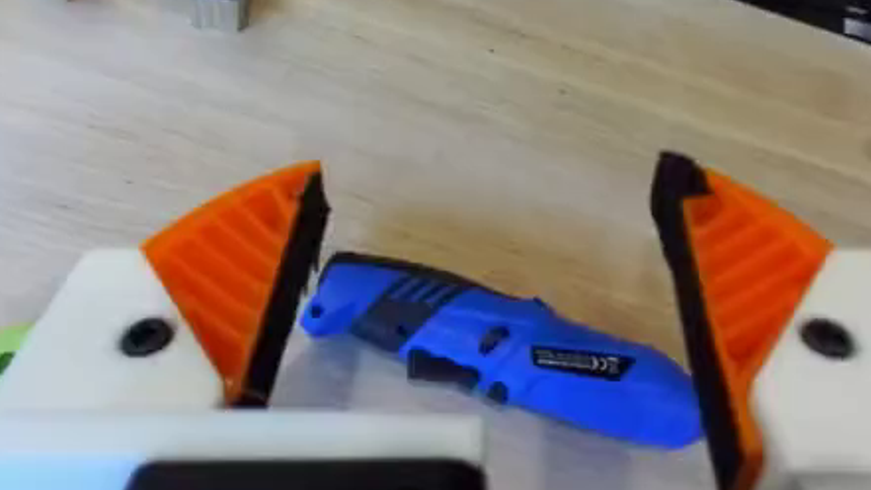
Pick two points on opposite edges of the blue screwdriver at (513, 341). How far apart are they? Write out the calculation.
Actual size ≈ 5.0 cm
Edges: (495, 402), (527, 298)
Apparent size = √((527 - 495)² + (402 - 298)²) = 109 px
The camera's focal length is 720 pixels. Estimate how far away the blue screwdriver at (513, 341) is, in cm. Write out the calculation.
Distance from the camera = focal length × actual size / apparent size = 720 × 5.0 / 109 = 33.0 cm
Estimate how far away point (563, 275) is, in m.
0.400
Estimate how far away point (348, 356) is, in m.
0.353
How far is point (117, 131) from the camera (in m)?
0.383
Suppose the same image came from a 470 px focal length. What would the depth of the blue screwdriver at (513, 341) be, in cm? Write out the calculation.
Distance from the camera = focal length × actual size / apparent size = 470 × 5.0 / 109 = 21.6 cm
